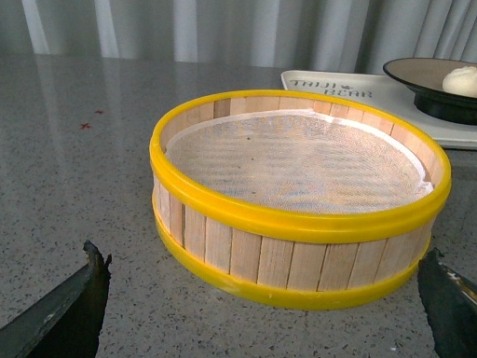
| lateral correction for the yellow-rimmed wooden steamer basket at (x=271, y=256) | right |
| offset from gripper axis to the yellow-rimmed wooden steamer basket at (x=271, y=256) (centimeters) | right 1.6, down 6.5 |
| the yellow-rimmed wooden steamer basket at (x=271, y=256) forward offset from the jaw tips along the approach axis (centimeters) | 8.4 |
